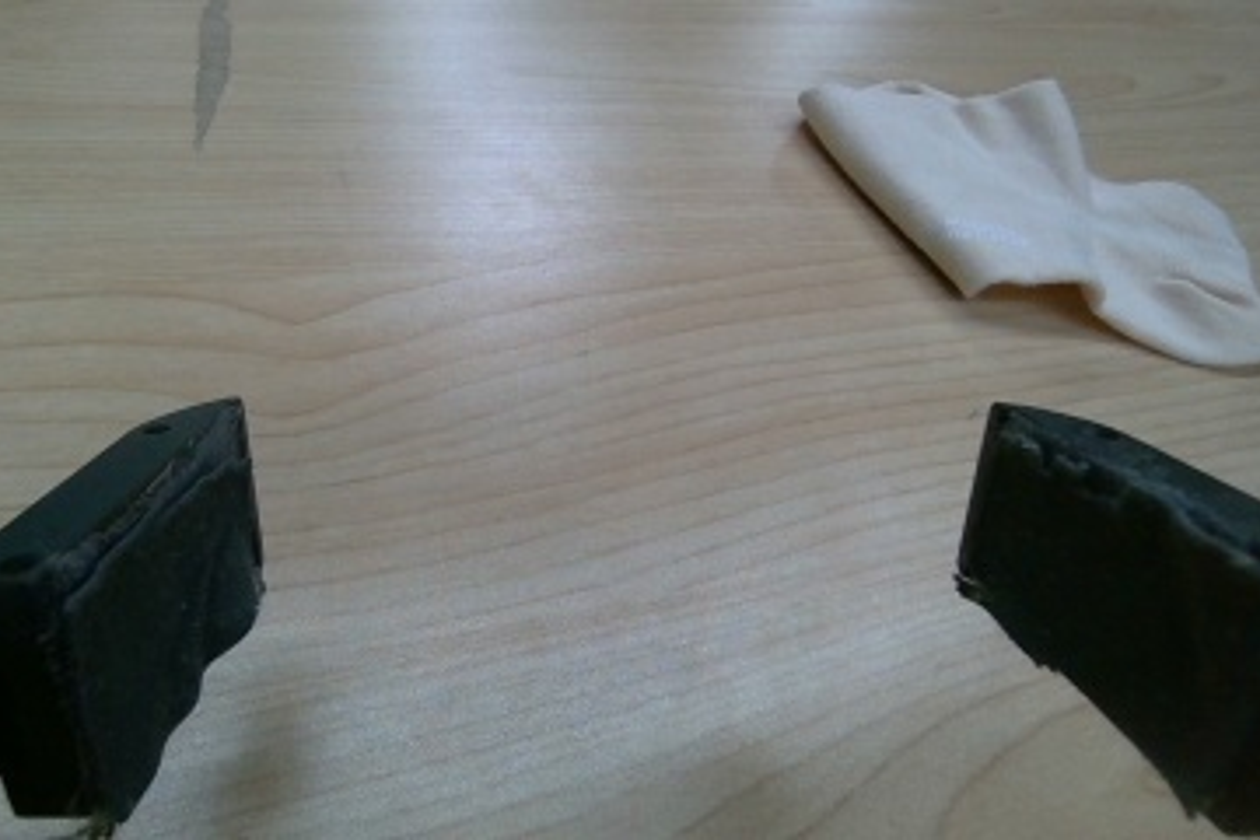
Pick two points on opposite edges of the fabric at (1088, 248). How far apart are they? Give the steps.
Physical size ~ 12.1 cm
Endpoints: (875, 87), (1244, 366)
Apparent size = sqrt((1244 - 875)**2 + (366 - 87)**2) = 463 px
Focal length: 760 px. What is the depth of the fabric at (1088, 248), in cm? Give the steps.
Distance from the camera = focal length * physical size / apparent size = 760 * 12.1 / 463 = 19.9 cm
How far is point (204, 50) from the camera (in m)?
0.219
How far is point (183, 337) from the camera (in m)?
0.149
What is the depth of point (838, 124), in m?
0.220
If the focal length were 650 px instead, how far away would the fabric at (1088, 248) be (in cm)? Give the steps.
Distance from the camera = focal length * physical size / apparent size = 650 * 12.1 / 463 = 17.0 cm
